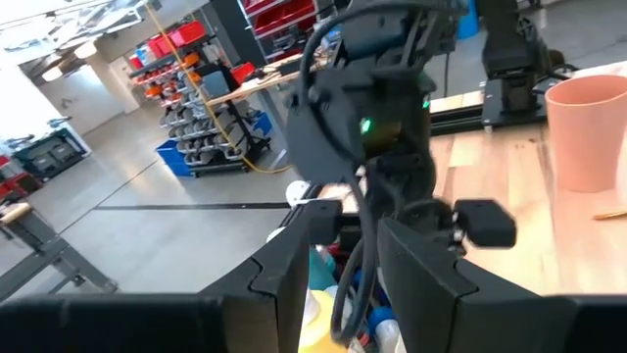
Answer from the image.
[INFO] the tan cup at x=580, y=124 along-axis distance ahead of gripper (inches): 10.0
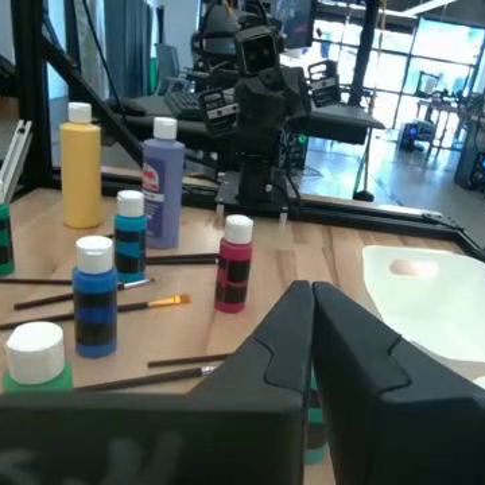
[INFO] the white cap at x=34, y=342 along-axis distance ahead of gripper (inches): 4.0
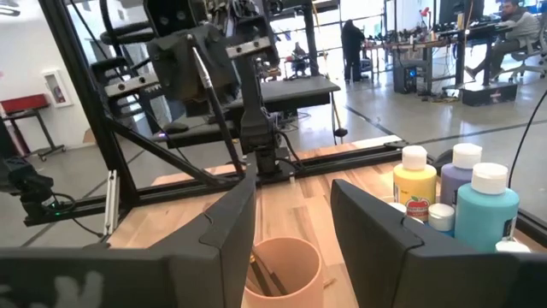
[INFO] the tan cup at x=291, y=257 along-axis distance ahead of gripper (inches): 5.3
